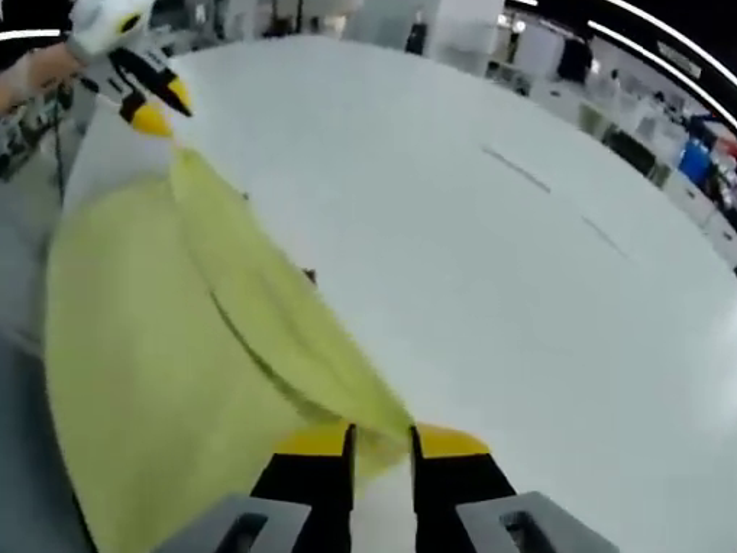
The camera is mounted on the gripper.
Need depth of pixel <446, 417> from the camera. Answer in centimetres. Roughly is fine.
The depth is 16 cm.

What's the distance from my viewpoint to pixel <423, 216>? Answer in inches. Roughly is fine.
Its depth is about 11 in.

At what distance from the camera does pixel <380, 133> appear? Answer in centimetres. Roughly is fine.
Somewhere near 39 cm.

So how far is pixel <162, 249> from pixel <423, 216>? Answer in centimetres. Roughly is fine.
About 23 cm apart.

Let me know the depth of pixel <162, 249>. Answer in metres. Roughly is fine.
0.21 m from the camera.

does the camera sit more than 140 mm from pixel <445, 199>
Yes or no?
yes

